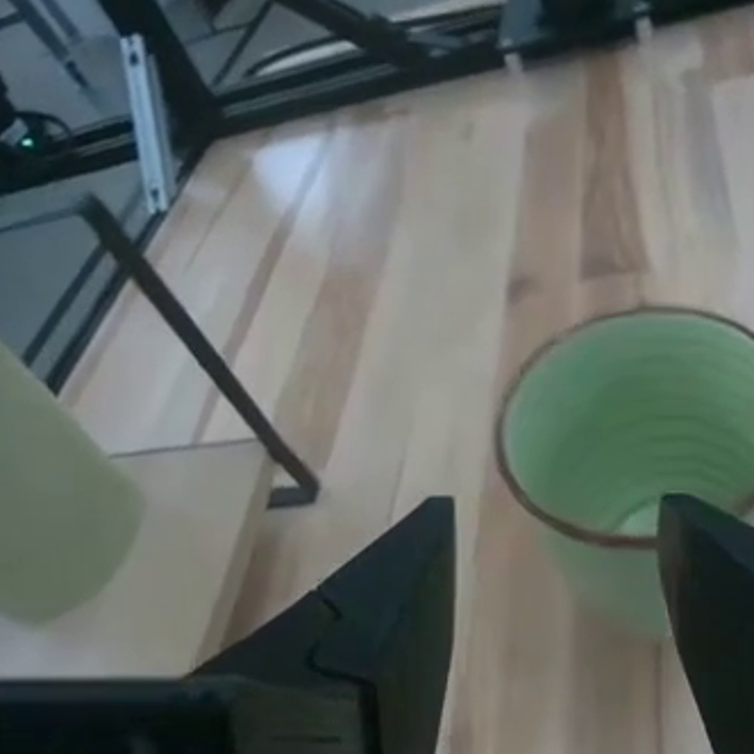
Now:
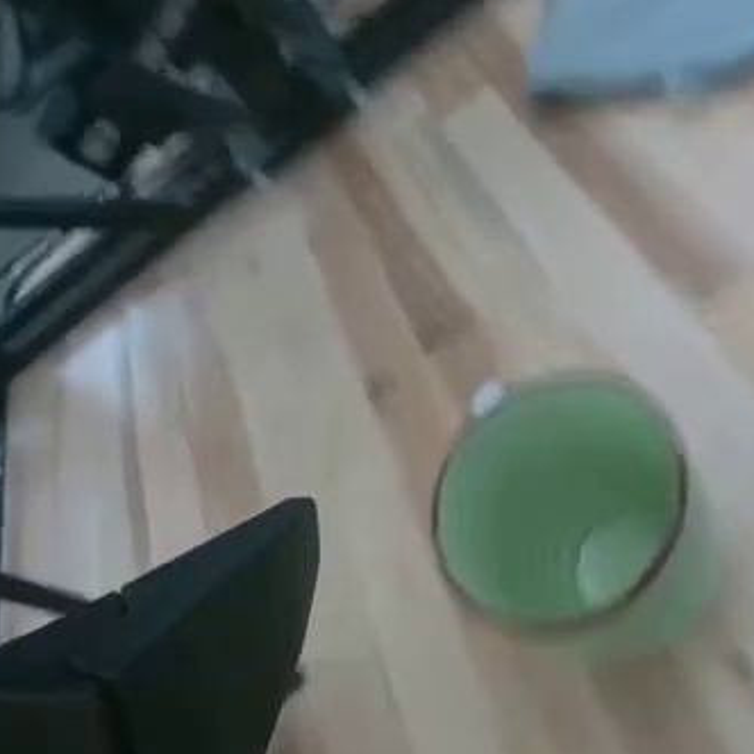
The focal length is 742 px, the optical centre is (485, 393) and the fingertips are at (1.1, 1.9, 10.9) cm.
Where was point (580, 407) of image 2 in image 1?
[713, 353]
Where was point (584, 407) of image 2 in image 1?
[717, 356]
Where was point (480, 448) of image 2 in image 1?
[593, 343]
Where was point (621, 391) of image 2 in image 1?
out of view
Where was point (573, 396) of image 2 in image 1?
[713, 337]
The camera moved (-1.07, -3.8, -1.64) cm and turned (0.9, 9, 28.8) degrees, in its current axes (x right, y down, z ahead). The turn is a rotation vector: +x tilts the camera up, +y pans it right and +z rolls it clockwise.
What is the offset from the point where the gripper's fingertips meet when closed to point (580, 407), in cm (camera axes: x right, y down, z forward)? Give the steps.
Match in image 1: (713, 353)
Lens distortion: small
With the camera's turn undone = (713, 353) rotated by (-0.9, -9, -28.8) degrees = (552, 292)
Shift in y = 292 − 407 = -115 px
Pixels from centre = 292 − 393 = -101 px
Depth = (focal length × move down − pixels from centre × move ahead) / shift = (742 × (-3.8) − (-101) × (-1.64)) / (-115) = (-2819.6 − 165.64) / (-115) = -2985.24 / (-115) = 26.0 cm
Right of the camera = (x − centre x) × depth / focal length = (580 − 485) × 26.0 / 742 = 3.3 cm
Down from the camera = (y − centre y) × depth / focal length = (407 − 393) × 26.0 / 742 = 0.5 cm
From the fingertips = (right, down, depth) − fingertips = (3.3, 0.5, 26.0) − (1.1, 1.9, 10.9) = (2.2, -1.4, 15.1) cm
Between the fingers? no
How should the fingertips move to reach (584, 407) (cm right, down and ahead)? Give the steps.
Match in image 1: (717, 356)
Lens distortion: small
With the camera's turn undone = (717, 356) rotated by (-0.9, -9, -28.8) degrees = (557, 293)
Shift in y = 293 − 407 = -114 px
Pixels from centre = 293 − 393 = -100 px
Depth = (focal length × move down − pixels from centre × move ahead) / shift = (742 × (-3.8) − (-100) × (-1.64)) / (-114) = (-2819.6 − 164) / (-114) = -2983.6 / (-114) = 26.2 cm
Right of the camera = (x − centre x) × depth / focal length = (584 − 485) × 26.2 / 742 = 3.5 cm
Down from the camera = (y − centre y) × depth / focal length = (407 − 393) × 26.2 / 742 = 0.5 cm
From the fingertips = (right, down, depth) − fingertips = (3.5, 0.5, 26.2) − (1.1, 1.9, 10.9) = (2.4, -1.4, 15.3) cm
Between the fingers? no
